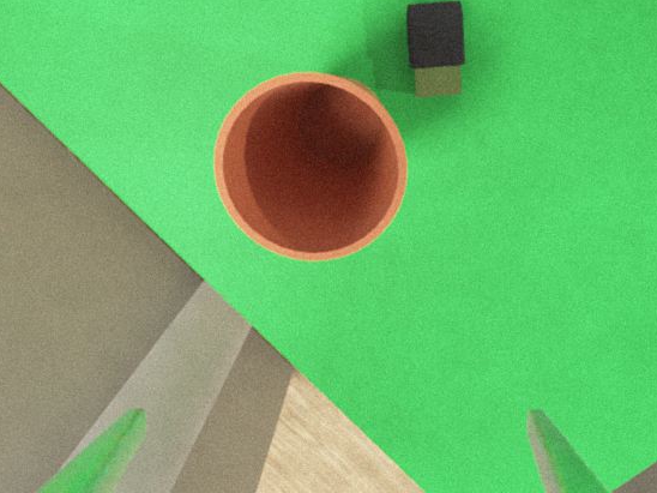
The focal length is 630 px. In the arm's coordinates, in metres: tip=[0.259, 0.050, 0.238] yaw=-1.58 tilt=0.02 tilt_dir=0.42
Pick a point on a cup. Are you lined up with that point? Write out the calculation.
Cup: at (311, 166)
Where the gripper would land: (371, 205)
Offset right in the image ≈ -0.032 m
Offset up in the image ≈ 0.002 m
Image right, in the arm's axes = (cos(yaw), sin(yaw)) = (cos(-1.58), sin(-1.58)) = (-0.009, -1.000)
Image up, in the arm's axes = (-sin(yaw), cos(yaw)) = (1.000, -0.009)
Move = offset right × image right + offset up × image up = -0.032 × (-0.009, -1.000) + 0.002 × (1.000, -0.009) = (0.002, 0.032) m
New position = tip + move = (0.259, 0.050) + (0.002, 0.032) = (0.261, 0.082) m
Length of the move = √(0.002² + 0.032²) = 0.032 m
Lined up (within 0.02 m)? 0.032 ≥ 0.02, so no
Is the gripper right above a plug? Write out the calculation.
Plug: at (437, 47)
Where the gripper would land: (371, 205)
Offset right in the image ≈ 0.028 m
Offset up in the image ≈ 0.058 m
Image right, in the arm's axes = (cos(yaw), sin(yaw)) = (cos(-1.58), sin(-1.58)) = (-0.009, -1.000)
Image up, in the arm's axes = (-sin(yaw), cos(yaw)) = (1.000, -0.009)
Move = offset right × image right + offset up × image up = 0.028 × (-0.009, -1.000) + 0.058 × (1.000, -0.009) = (0.058, -0.029) m
New position = tip + move = (0.259, 0.050) + (0.058, -0.029) = (0.317, 0.021) m
Length of the move = √(0.058² + (-0.029)²) = 0.065 m
Lined up (within 0.02 m)? 0.065 ≥ 0.02, so no
